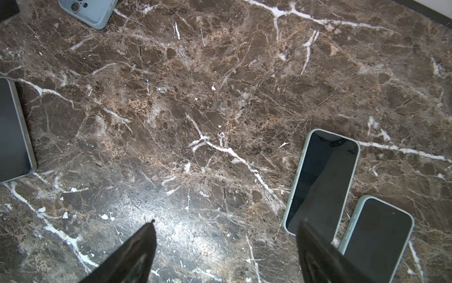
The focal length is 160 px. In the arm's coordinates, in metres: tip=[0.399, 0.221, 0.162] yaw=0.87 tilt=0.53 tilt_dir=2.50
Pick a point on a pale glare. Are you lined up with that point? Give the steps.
Pale glare: at (196, 232)
Spot straight below the gripper: (228, 181)
Error right in the picture ≈ -0.049 m
Error up in the picture ≈ -0.072 m
Picture right, in the arm's axes = (cos(yaw), sin(yaw)) = (cos(0.87), sin(0.87)) = (0.645, 0.764)
Picture up, in the arm's axes = (-sin(yaw), cos(yaw)) = (-0.764, 0.645)
Move = error right × picture right + error up × picture up = -0.049 × (0.645, 0.764) + (-0.072) × (-0.764, 0.645) = (0.023, -0.084) m
Goal = tip + move = (0.399, 0.221) + (0.023, -0.084) = (0.422, 0.137) m
Distance to move = √(0.023² + (-0.084)²) = 0.087 m
Lined up (within 0.02 m)? 0.087 ≥ 0.02, so no
